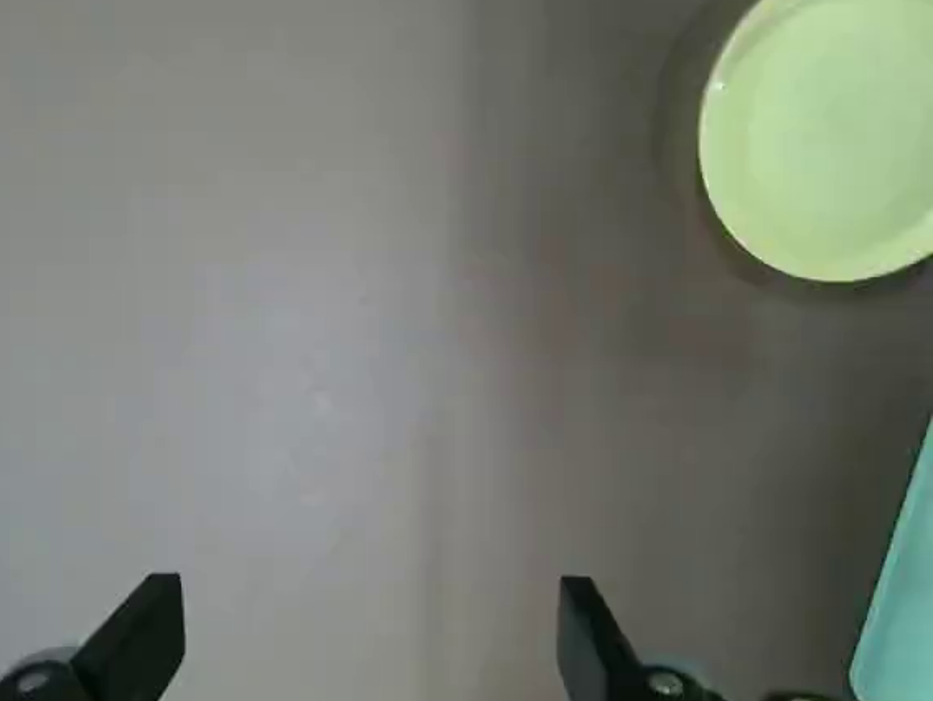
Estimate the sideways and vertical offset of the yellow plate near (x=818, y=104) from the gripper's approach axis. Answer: Right: 0.253 metres, up: 0.186 metres
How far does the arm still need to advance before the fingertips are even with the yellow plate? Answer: 0.258 metres
